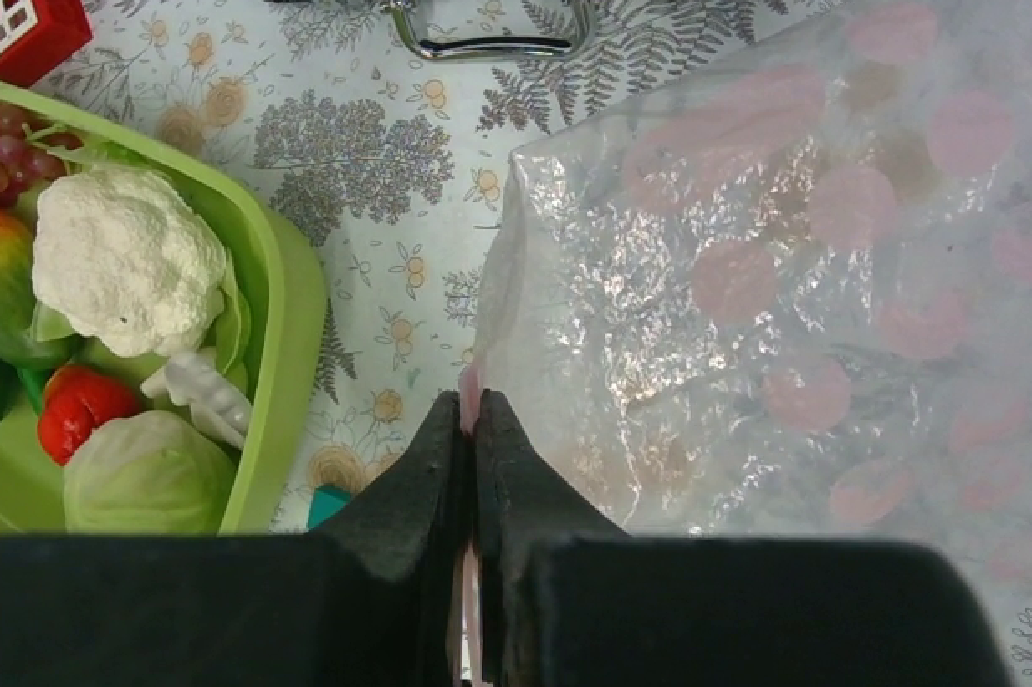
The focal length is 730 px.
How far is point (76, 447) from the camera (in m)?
0.426
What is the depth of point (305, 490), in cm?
43.1
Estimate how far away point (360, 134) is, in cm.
40.8
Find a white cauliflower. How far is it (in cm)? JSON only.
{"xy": [127, 253], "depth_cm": 37.0}
